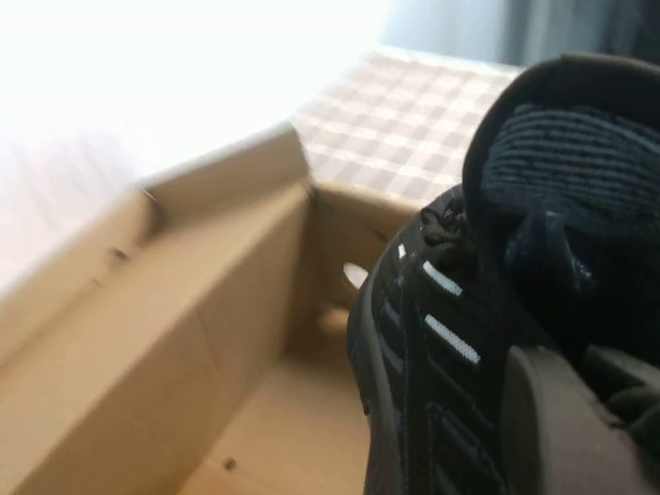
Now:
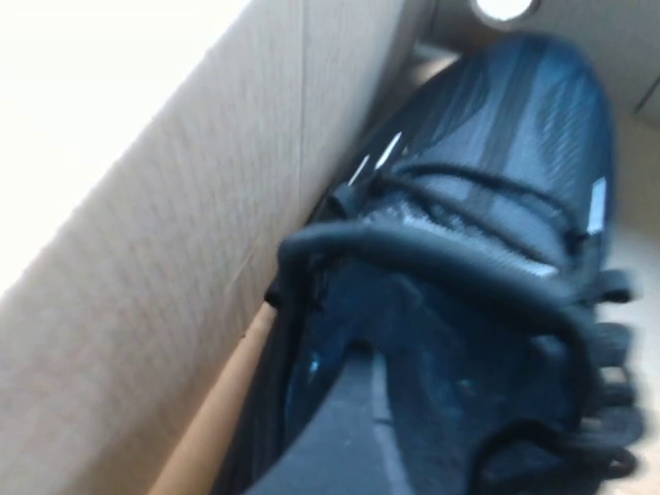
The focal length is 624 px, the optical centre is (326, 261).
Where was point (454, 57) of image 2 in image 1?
[334, 307]
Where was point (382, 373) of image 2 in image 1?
on the gripper
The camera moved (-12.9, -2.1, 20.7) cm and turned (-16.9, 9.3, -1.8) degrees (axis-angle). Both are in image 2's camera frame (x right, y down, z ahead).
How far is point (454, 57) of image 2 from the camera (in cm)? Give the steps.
In image 1: (334, 307)
Lens distortion: small
Corrected for the turn = (334, 307) rotated by (16.9, -9.3, 1.8) degrees = (232, 118)
Parallax in x = 232 - 454 = -222 px
Pixels from centre = 232 - 326 = -94 px
Depth = (focal length * move right - pixels from centre * move ahead) / parallax = (624 * (-12.9) - (-94) * 20.7) / (-222) = (-8049.6 - (-1945.8)) / (-222) = -6103.8 / (-222) = 27.5 cm
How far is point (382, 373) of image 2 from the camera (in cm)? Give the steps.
In image 1: it moves with the camera, so can't triangulate
Depth ~ 10.1 cm
